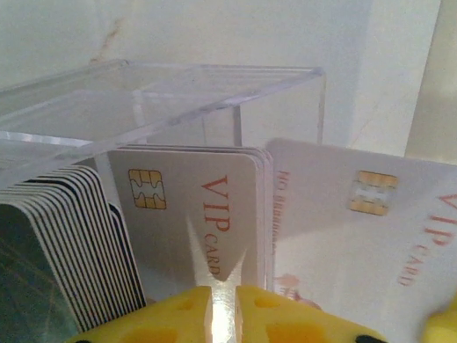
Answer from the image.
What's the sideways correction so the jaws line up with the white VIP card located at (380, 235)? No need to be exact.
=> Right by 4 centimeters.
